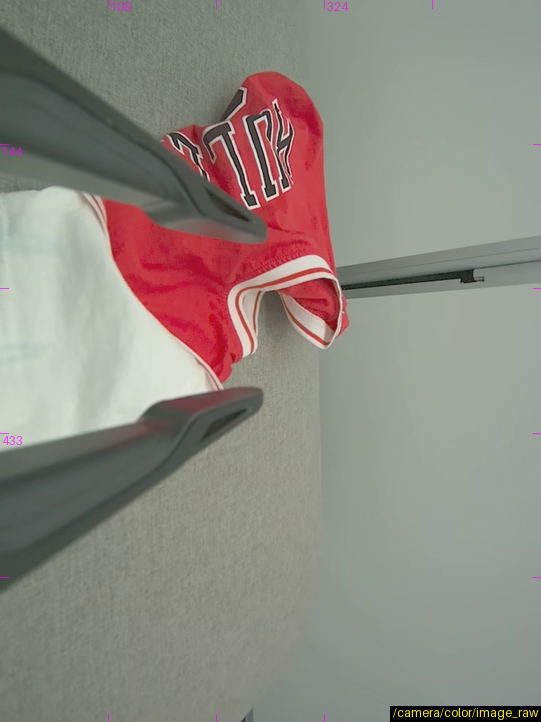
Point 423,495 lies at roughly 62.1 cm from the camera.
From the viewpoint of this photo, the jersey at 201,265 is 22.8 cm away.
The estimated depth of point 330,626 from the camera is 72.8 cm.
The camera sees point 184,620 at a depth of 26.3 cm.
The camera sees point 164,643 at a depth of 25.0 cm.
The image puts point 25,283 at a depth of 16.8 cm.
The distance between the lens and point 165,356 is 21.3 cm.
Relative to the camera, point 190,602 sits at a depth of 26.7 cm.
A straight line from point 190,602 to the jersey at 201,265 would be 22.8 cm long.
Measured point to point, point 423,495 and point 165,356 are 55.8 cm apart.
